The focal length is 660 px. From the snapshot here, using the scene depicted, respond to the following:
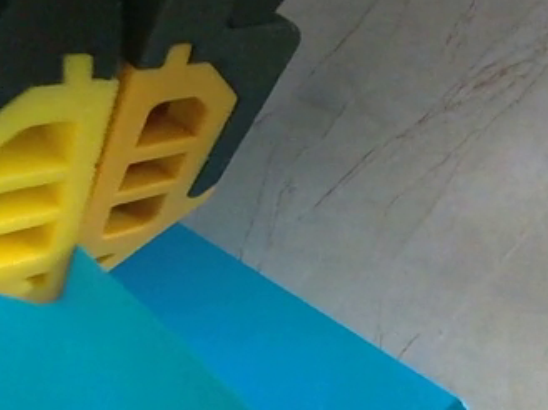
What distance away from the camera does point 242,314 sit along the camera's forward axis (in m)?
0.14

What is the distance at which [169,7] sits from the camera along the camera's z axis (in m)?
0.07

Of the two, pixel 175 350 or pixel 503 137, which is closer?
pixel 175 350

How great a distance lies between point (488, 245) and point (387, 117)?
0.109 ft

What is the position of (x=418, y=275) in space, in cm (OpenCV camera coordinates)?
(2.8, 1.4, 12.7)

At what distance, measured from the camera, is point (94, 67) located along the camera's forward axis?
7.6cm

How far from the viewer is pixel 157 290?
0.14 metres

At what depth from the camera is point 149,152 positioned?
96mm

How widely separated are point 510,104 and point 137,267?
0.276 feet

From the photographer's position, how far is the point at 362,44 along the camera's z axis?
0.14 m

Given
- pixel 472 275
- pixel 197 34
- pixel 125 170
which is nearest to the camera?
pixel 197 34

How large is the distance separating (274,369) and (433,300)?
3.5 centimetres

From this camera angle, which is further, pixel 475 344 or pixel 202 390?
pixel 475 344

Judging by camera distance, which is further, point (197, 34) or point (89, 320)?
point (89, 320)

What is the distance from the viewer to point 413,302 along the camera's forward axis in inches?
4.98

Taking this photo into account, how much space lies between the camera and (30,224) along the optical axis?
0.306 ft

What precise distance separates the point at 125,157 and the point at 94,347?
0.120 ft

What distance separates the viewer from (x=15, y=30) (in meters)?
0.07

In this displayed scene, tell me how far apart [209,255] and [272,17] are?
7.1cm

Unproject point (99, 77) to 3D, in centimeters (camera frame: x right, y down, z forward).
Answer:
(-2.0, -1.5, 7.7)

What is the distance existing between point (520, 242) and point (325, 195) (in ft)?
0.13

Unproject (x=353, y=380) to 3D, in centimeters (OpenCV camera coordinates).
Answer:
(1.6, 3.5, 12.7)

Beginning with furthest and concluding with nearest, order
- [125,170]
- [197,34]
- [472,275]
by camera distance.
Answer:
[472,275] > [125,170] > [197,34]
